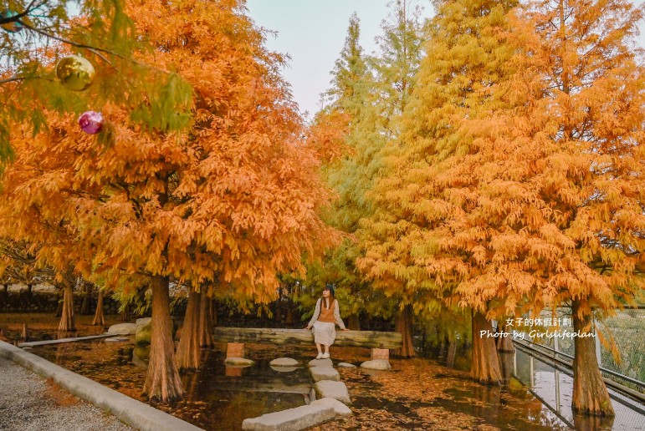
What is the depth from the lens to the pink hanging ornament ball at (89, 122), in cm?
379.7
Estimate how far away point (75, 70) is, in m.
3.078
